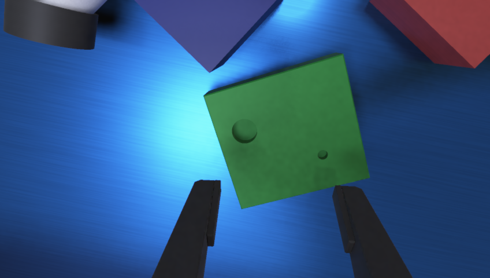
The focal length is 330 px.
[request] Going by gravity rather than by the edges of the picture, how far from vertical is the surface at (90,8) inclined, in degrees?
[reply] Roughly 4 degrees
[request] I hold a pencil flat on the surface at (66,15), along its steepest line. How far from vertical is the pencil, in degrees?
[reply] Roughly 43 degrees
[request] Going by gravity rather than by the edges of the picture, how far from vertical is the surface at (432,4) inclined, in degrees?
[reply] Roughly 90 degrees
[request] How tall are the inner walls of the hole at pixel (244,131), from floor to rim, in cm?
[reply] Roughly 0.5 cm
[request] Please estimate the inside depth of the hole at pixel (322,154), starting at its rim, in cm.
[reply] Roughly 0.3 cm
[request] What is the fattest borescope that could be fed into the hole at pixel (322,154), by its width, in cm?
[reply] Roughly 0.5 cm
